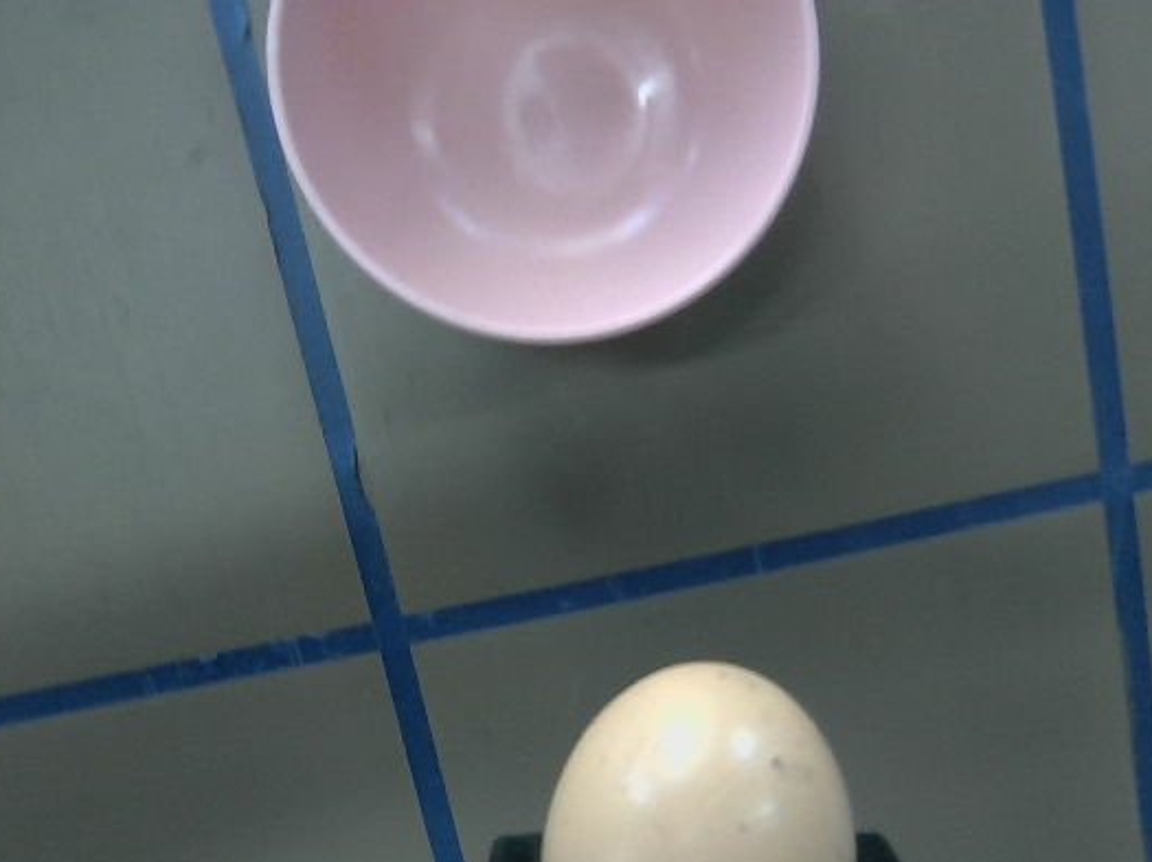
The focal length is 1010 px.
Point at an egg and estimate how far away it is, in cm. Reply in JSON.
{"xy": [698, 854], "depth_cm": 12.0}
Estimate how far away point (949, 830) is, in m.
0.340
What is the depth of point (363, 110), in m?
0.271
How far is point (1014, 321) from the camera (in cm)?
31.1
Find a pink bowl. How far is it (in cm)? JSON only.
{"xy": [547, 169], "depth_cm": 29.6}
